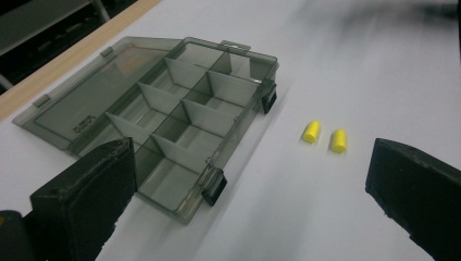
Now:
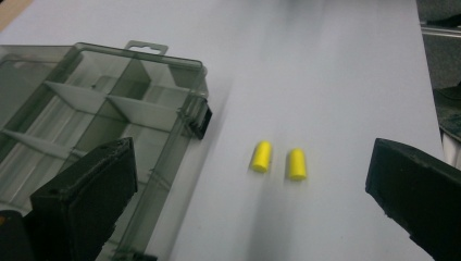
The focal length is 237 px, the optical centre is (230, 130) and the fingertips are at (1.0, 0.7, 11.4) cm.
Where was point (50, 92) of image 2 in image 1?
[164, 66]
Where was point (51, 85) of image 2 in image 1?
[167, 60]
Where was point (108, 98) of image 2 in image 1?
[207, 72]
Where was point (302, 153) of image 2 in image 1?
[344, 133]
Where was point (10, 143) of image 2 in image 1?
[137, 92]
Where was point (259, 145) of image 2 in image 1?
[310, 123]
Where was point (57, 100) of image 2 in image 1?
[166, 73]
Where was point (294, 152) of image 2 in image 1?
[338, 131]
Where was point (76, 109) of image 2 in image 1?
[174, 82]
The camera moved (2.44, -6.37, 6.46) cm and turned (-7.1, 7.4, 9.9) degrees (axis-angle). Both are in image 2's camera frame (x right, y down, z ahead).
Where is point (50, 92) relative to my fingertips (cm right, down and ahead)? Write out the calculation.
In image 1: (164, 66)
Lens distortion: small
With the camera's turn undone = (164, 66) rotated by (7.1, -7.4, -9.9) degrees = (112, 46)
Disparity in x = 112 − 50 = 62 px
Pixels from centre = 112 − 230 = -118 px
Depth = (focal length × move right − pixels from centre × move ahead) / disparity = (237 × 2.44 − (-118) × 6.46) / 62 = (578.28 − (-762.28)) / 62 = 1340.56 / 62 = 21.6 cm
Right of the camera ≈ -16.6 cm
Down from the camera ≈ -3.5 cm
Offset = (right, down, depth) − fingertips = (-16.6, -3.5, 21.6) − (1.0, 0.7, 11.4) = (-17.6, -4.2, 10.2) cm
If I closed now, would that point be between the fingertips? no
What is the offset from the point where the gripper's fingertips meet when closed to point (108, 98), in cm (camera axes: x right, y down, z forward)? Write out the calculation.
In image 1: (207, 72)
Lens distortion: small
With the camera's turn undone = (207, 72) rotated by (7.1, -7.4, -9.9) degrees = (161, 46)
Disparity in x = 161 − 108 = 53 px
Pixels from centre = 161 − 230 = -69 px
Depth = (focal length × move right − pixels from centre × move ahead) / disparity = (237 × 2.44 − (-69) × 6.46) / 53 = (578.28 − (-445.74)) / 53 = 1024.02 / 53 = 19.3 cm
Right of the camera = (x − centre x) × depth / focal length = (108 − 230) × 19.3 / 237 = -9.9 cm
Down from the camera = (y − centre y) × depth / focal length = (98 − 130) × 19.3 / 237 = -2.6 cm
Offset = (right, down, depth) − fingertips = (-9.9, -2.6, 19.3) − (1.0, 0.7, 11.4) = (-10.9, -3.3, 7.9) cm
If I closed now, would that point be between the fingertips? no
